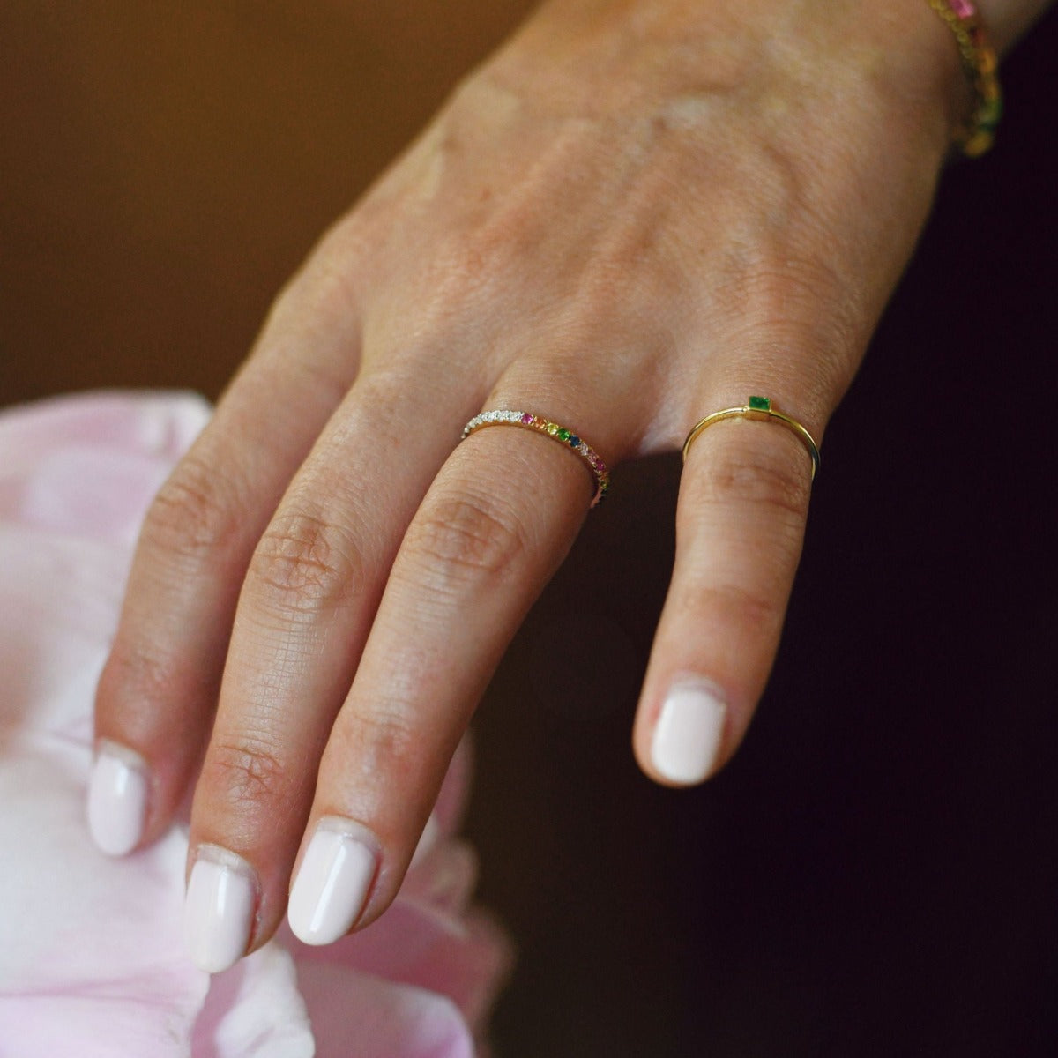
**Question:** What's nearer the camera in this picture, pixel column 1052, row 502 or the gold ring near column 756, row 413? Tell me briefly.
**Answer:** The gold ring near column 756, row 413, I think.

**Question:** How far from the camera would you say pixel column 1002, row 449 is? Answer in a sentence.
**Answer:** Its depth is about 0.294 m.

**Question:** quick check: pixel column 950, row 577 or pixel column 376, row 689 closer to cam? Tell me briefly.
**Answer:** Going with pixel column 376, row 689.

**Question:** Find the distance between the gold ring near column 756, row 413 and pixel column 1052, row 502. Answer in a sentence.
**Answer:** That's roughly 0.099 m.

